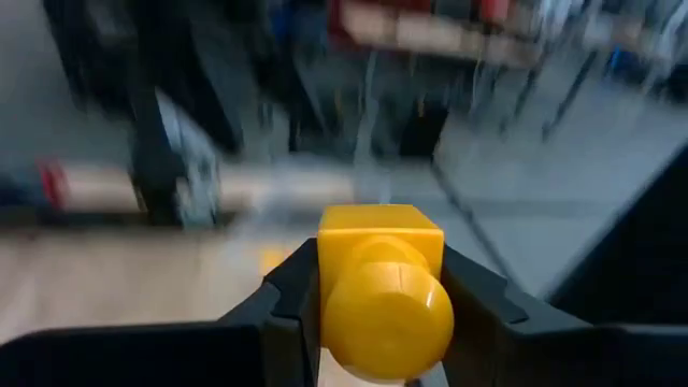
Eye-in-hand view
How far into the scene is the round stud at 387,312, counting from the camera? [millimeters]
74 millimeters
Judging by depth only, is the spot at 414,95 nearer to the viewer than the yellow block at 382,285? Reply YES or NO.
NO
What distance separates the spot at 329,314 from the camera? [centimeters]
7.7 centimeters
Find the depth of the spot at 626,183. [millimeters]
3065 millimeters
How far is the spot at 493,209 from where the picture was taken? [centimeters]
241.7 centimeters
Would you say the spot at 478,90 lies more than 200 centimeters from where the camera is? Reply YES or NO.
YES
